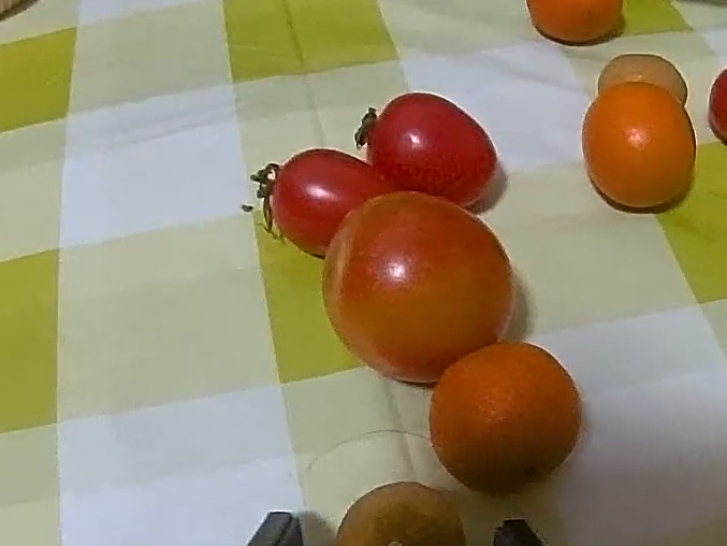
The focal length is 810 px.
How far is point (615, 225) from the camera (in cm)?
22.2
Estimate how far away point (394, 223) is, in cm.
16.9
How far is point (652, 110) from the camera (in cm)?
20.8
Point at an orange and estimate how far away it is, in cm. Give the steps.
Position in the image: (503, 413)
Edges: (435, 452), (573, 382)
Apparent size = sqrt((573 - 435)^2 + (452 - 382)^2) = 155 px
Actual size: about 3.2 cm
Distance = focal length * actual size / apparent size = 810 * 3.2 / 155 = 16.7 cm
